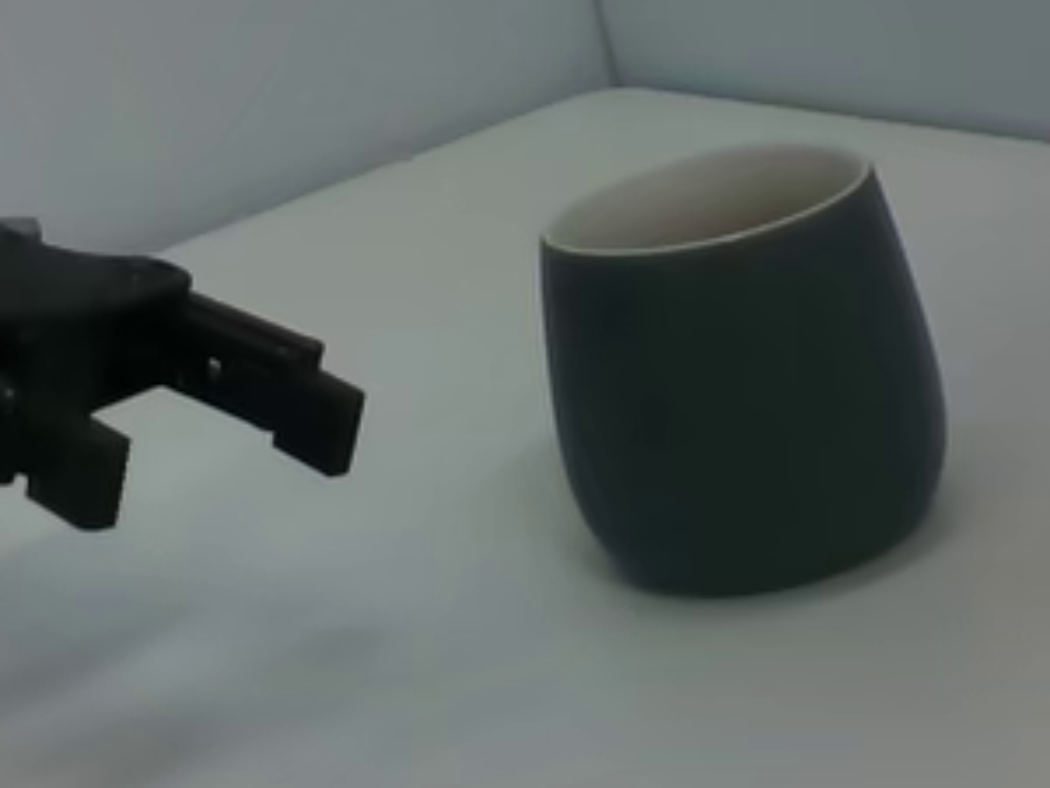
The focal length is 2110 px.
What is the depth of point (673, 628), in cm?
49.0
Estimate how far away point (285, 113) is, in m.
0.949
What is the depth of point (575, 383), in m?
0.506
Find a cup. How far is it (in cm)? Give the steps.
Position in the image: (750, 425)
Opposite edges: (553, 410), (928, 336)
Apparent span = sqrt((928 - 553)**2 + (410 - 336)**2) = 382 px
Real span ~ 9.1 cm
Depth = focal length * real span / apparent span = 2110 * 9.1 / 382 = 50.3 cm
